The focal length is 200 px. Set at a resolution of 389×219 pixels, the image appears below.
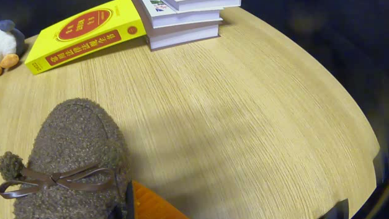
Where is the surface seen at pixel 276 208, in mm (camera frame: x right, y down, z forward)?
(106, 125, 194)

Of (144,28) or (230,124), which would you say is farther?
(144,28)

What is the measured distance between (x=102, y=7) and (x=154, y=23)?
17.9 centimetres

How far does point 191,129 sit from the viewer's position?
264 mm

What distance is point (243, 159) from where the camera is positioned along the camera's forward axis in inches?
9.39

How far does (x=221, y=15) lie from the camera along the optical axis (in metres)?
0.476

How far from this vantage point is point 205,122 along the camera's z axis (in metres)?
0.272

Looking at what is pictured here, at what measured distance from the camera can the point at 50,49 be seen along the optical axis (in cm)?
30.7

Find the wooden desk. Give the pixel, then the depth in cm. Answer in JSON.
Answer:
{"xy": [246, 130], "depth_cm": 26.7}

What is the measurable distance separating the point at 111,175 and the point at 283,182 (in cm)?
20.1

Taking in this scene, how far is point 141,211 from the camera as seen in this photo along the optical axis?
101 mm

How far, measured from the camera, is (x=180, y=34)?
0.374 metres

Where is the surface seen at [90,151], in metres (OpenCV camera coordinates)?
(-0.066, 0.033, 0.120)

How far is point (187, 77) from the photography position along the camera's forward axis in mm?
328

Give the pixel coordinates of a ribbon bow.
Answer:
(56, 179)

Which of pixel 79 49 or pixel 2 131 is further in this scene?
pixel 79 49

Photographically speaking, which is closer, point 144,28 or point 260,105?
point 260,105

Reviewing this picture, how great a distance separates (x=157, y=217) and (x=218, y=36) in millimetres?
401

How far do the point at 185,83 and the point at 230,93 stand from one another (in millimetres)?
73
